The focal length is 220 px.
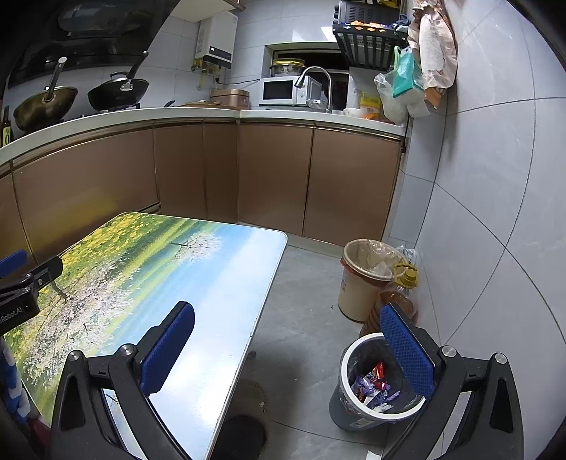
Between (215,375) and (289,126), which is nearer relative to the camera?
(215,375)

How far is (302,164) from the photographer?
3.633ft

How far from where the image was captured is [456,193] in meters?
0.525

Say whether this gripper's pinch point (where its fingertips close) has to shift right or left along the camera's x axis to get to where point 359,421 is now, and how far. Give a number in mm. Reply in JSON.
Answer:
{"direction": "right", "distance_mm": 172}

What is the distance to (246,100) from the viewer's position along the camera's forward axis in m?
1.440

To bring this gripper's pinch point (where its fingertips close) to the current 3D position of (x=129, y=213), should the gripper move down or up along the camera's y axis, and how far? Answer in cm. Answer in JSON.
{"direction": "up", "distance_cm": 12.7}

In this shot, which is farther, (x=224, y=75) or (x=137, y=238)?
(x=224, y=75)

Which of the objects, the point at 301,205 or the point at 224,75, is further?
the point at 224,75

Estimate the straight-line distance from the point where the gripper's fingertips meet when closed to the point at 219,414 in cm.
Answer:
17.0

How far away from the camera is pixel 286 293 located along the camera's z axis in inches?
39.26

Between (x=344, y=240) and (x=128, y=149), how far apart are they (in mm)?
1138

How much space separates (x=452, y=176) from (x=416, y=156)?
21.7cm

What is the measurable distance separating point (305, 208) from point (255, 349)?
79.2 centimetres

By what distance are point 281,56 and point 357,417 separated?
2369 mm

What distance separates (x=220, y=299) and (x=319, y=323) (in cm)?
62.8

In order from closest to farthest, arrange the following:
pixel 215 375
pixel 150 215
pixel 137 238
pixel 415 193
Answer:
pixel 215 375
pixel 137 238
pixel 150 215
pixel 415 193

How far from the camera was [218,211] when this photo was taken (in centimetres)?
119.9

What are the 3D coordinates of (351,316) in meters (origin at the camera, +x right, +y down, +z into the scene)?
(0.269, 0.318, 0.860)

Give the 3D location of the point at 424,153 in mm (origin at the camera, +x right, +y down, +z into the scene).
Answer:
(558, -359, 711)

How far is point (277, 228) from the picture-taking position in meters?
1.344

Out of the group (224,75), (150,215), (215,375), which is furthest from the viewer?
(224,75)

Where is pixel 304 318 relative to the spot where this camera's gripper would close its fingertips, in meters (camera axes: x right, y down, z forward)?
(0.068, 0.287, 0.744)

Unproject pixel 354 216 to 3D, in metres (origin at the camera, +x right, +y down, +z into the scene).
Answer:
(0.361, -0.130, 1.132)

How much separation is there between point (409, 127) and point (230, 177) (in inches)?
38.79

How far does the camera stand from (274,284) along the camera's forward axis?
41.16 inches

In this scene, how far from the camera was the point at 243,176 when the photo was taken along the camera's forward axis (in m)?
1.268

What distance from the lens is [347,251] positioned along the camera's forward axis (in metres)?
0.836
